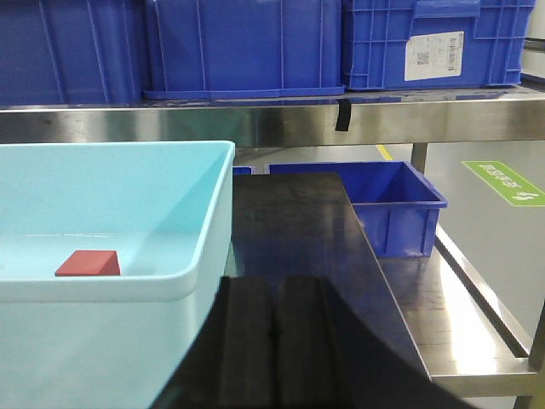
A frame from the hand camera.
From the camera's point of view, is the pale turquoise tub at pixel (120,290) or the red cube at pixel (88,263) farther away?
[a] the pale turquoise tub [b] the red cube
[b] the red cube
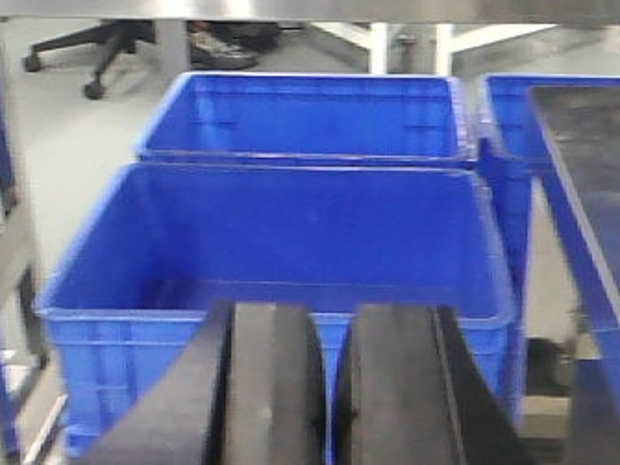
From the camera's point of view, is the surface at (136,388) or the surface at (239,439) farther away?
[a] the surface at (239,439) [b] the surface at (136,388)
[b] the surface at (136,388)
